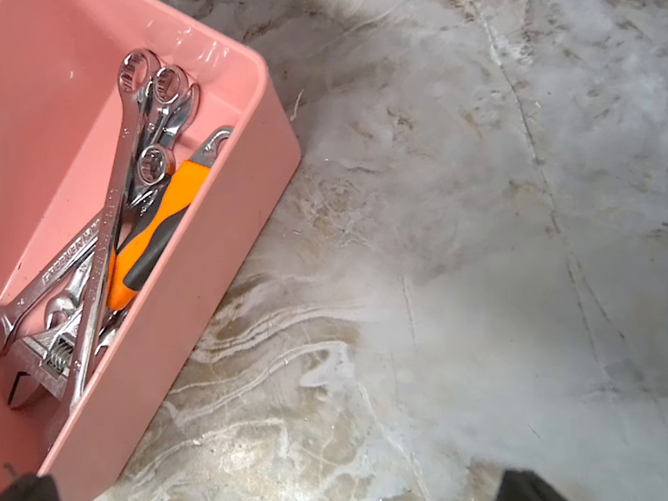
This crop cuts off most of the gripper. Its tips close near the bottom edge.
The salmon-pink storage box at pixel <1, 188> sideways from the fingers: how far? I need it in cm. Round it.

About 17 cm left, I think.

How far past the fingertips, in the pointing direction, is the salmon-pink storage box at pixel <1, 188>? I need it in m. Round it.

0.19 m from the fingertips.

